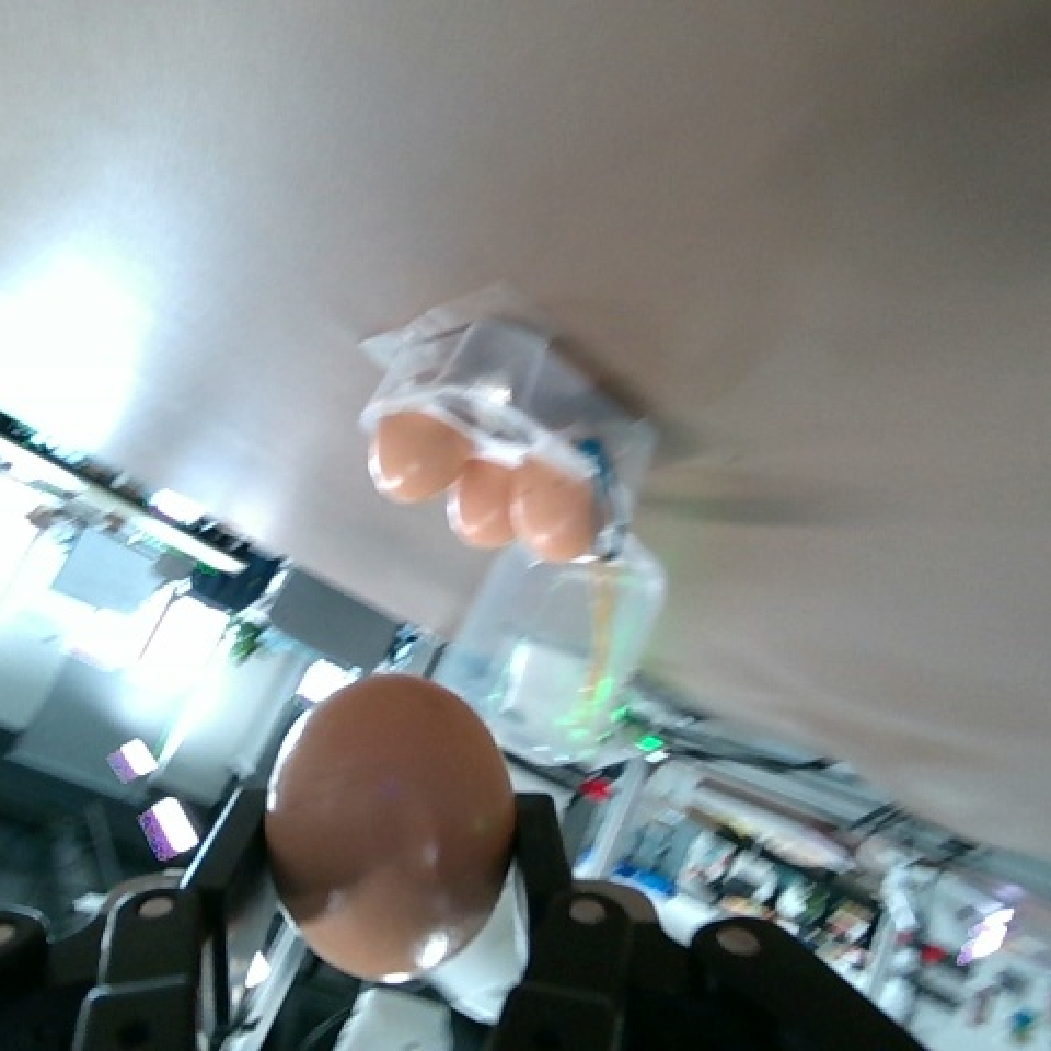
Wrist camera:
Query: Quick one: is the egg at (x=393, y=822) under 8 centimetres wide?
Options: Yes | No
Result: Yes
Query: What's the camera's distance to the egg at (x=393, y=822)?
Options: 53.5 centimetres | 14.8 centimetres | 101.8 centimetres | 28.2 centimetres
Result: 14.8 centimetres
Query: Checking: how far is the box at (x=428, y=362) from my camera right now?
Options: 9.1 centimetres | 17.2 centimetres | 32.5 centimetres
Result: 32.5 centimetres
